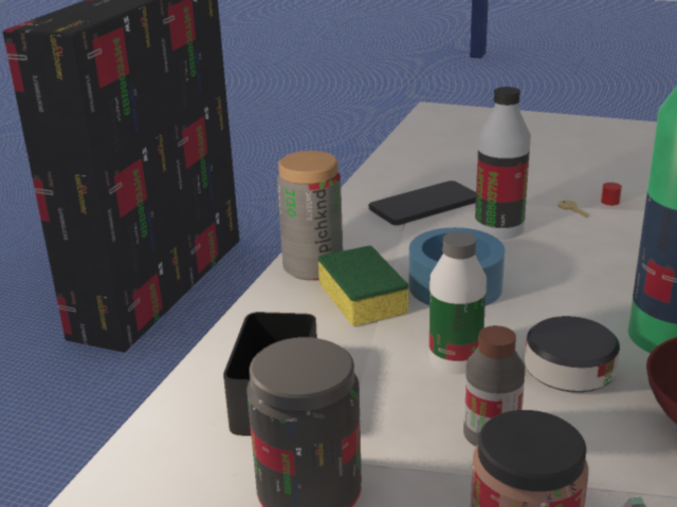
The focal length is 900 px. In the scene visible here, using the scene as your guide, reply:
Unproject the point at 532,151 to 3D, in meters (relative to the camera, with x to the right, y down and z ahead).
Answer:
(0.292, -0.154, 1.367)

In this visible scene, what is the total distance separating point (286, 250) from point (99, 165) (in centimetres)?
94.2

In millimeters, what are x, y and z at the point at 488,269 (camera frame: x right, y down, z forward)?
(157, 17, 952)

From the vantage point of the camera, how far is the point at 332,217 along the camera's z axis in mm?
1003

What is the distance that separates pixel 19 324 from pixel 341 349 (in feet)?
5.476

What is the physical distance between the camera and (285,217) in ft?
3.299

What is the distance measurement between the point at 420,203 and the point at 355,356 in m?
0.351

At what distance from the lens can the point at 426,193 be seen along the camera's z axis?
1218mm

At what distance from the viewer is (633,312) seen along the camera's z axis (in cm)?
89.8

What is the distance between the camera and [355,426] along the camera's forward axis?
67.6 cm

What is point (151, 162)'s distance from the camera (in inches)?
79.96

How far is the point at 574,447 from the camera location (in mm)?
618

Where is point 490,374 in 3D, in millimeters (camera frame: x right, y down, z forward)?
(123, 98, 733)

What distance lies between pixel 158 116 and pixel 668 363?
4.789ft

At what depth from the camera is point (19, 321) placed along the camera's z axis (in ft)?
7.145

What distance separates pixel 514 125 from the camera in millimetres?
1053

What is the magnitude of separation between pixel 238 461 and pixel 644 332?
1.352 feet

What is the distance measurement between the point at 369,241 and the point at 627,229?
12.58 inches
